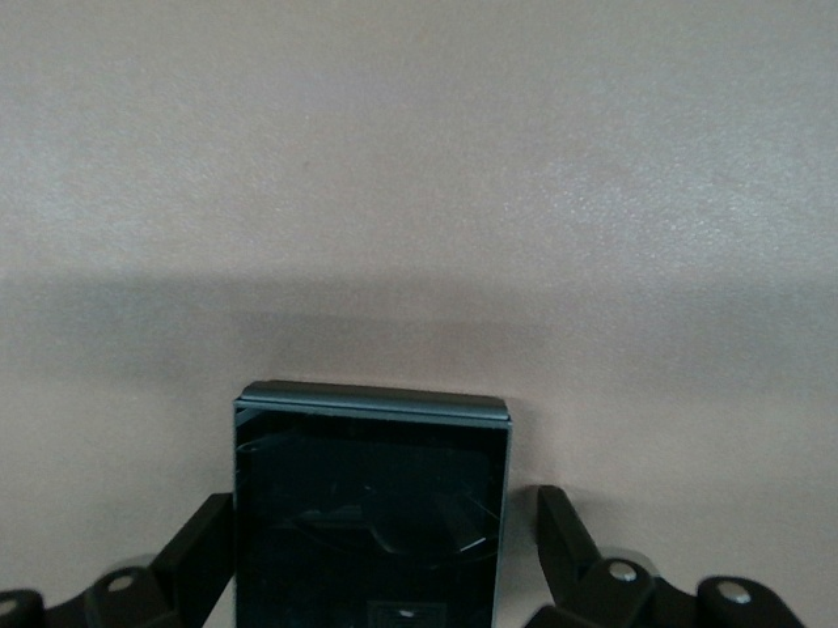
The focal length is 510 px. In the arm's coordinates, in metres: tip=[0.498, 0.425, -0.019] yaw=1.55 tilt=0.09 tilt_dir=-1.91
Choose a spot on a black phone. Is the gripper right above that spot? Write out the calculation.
Black phone: at (371, 497)
Where the gripper would land: (388, 500)
Gap right in the image ≈ 0.001 m
Gap up in the image ≈ 0.017 m
Image right, in the arm's axes = (cos(yaw), sin(yaw)) = (cos(1.55), sin(1.55)) = (0.021, 1.000)
Image up, in the arm's axes = (-sin(yaw), cos(yaw)) = (-1.000, 0.021)
Move = gap right * image right + gap up * image up = 0.001 * (0.021, 1.000) + 0.017 * (-1.000, 0.021) = (-0.017, 0.001) m
New position = tip + move = (0.498, 0.425) + (-0.017, 0.001) = (0.481, 0.426) m
Length of the move = sqrt((-0.017)^2 + 0.001^2) = 0.017 m
Lined up (within 0.02 m)? 0.017 < 0.02, so yes
